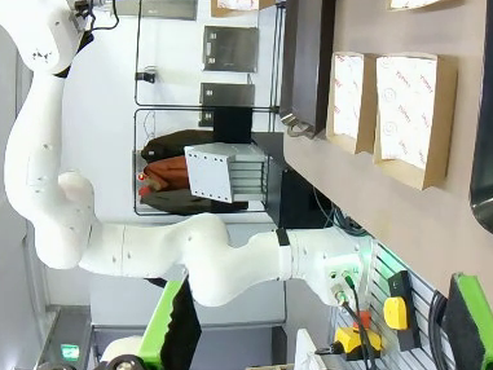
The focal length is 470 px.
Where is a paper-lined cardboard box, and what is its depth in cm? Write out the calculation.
Position in the image: (356, 113)
Edge pixels: (348, 151), (357, 53)
Size in pixels = sqrt((357 - 348)**2 + (151 - 53)**2) = 98 px
True size ~ 15.2 cm
Depth = focal length * true size / size in pixels = 470 * 15.2 / 98 = 72.9 cm
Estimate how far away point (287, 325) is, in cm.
454.7
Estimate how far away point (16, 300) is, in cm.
344.8
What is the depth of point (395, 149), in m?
0.582
